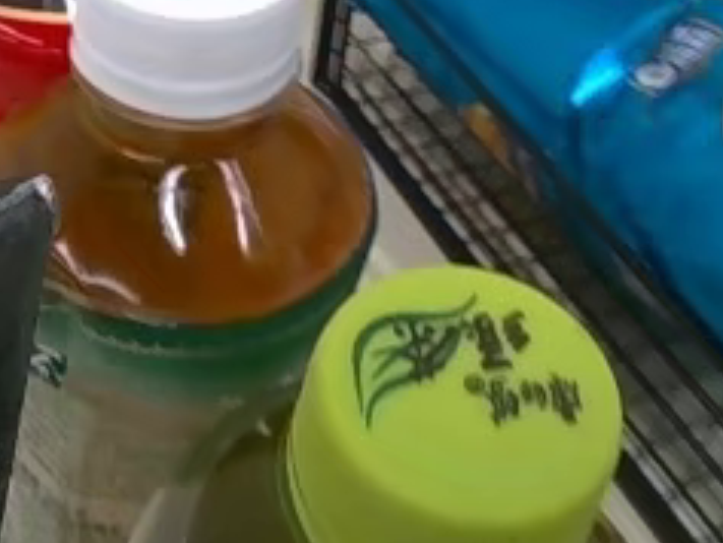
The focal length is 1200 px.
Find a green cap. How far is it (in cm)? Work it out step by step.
Location: (459, 419)
Edges: (301, 398), (599, 497)
Size in the image = sqrt((599 - 301)^2 + (497 - 398)^2) = 314 px
True size ≈ 2.8 cm
Distance from the camera = focal length * true size / size in the image = 1200 * 2.8 / 314 = 10.7 cm
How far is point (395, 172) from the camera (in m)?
0.350
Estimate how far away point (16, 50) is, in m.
0.201
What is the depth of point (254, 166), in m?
0.165
